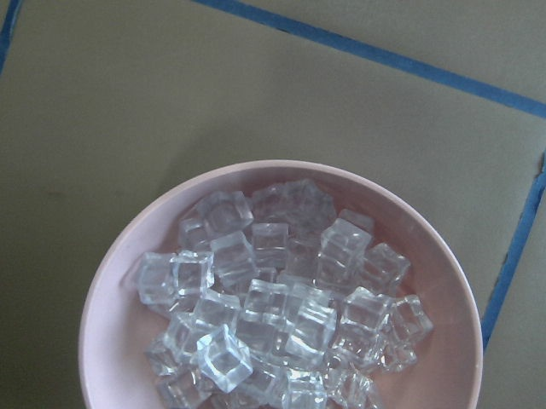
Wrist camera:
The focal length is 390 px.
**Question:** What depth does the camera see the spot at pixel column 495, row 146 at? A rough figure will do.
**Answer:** Around 29 cm.

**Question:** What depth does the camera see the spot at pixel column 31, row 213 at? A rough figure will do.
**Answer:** Around 30 cm.

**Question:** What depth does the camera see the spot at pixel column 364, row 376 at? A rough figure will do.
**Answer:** Around 26 cm.

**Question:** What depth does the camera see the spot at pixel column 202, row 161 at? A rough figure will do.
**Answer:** Around 29 cm.

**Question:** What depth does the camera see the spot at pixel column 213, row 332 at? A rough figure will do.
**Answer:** Around 22 cm.

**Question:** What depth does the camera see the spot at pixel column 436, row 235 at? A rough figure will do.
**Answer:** Around 19 cm.

